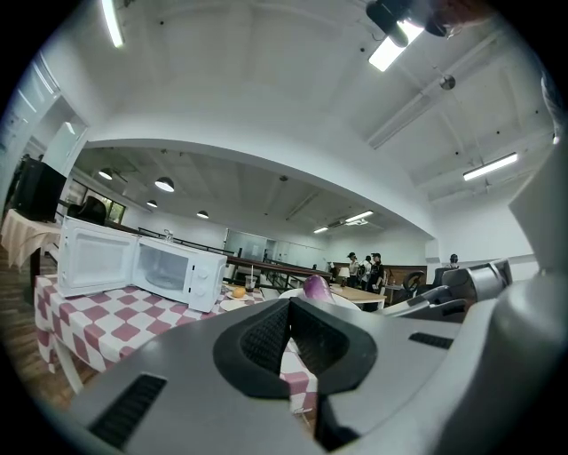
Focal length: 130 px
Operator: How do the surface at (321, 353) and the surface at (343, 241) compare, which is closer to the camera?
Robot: The surface at (321, 353)
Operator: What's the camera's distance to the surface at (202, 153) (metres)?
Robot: Around 1.43 metres
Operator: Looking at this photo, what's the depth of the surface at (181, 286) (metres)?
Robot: Around 0.57 metres
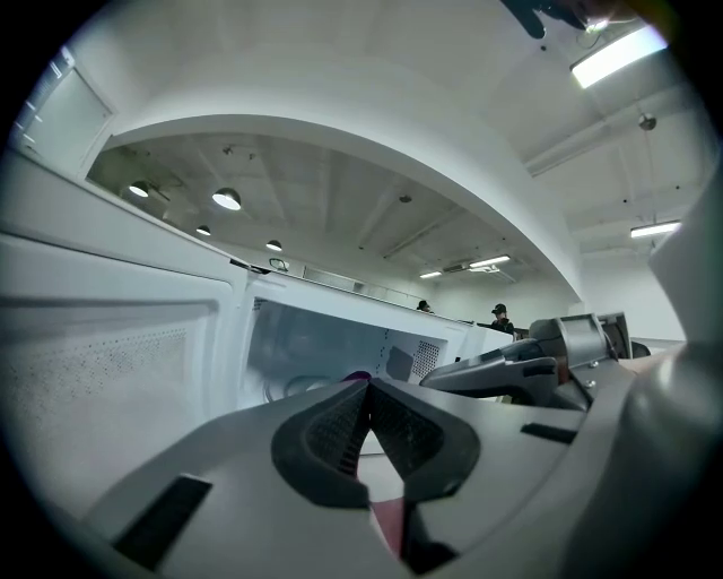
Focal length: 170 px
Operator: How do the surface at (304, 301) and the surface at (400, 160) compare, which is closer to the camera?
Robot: The surface at (304, 301)
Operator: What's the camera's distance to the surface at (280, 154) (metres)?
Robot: Around 2.29 metres
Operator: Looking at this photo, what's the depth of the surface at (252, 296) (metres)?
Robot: Around 0.17 metres
